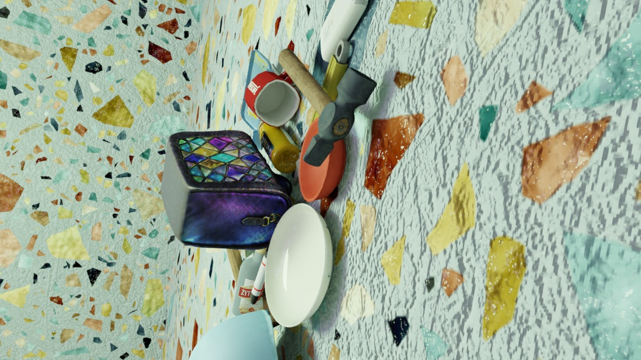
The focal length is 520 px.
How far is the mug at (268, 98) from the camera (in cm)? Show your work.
Edge pixels: (253, 77), (292, 116)
True size ≈ 10.4 cm
Size in pixels = √((292 − 253)² + (116 − 77)²) = 55 px
Depth = focal length × true size / size in pixels = 520 × 10.4 / 55 = 98.3 cm
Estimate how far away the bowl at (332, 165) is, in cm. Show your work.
Edge pixels: (318, 119), (303, 198)
True size ≈ 11.7 cm
Size in pixels = √((318 − 303)² + (198 − 119)²) = 80 px
Depth = focal length × true size / size in pixels = 520 × 11.7 / 80 = 76.0 cm
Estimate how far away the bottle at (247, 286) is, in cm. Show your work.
Edge pixels: (255, 250), (251, 312)
True size ≈ 11.6 cm
Size in pixels = √((255 − 251)² + (312 − 250)²) = 62 px
Depth = focal length × true size / size in pixels = 520 × 11.6 / 62 = 97.3 cm
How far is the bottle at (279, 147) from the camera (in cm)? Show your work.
Edge pixels: (263, 122), (293, 172)
True size ≈ 10.9 cm
Size in pixels = √((293 − 263)² + (172 − 122)²) = 58 px
Depth = focal length × true size / size in pixels = 520 × 10.9 / 58 = 97.7 cm
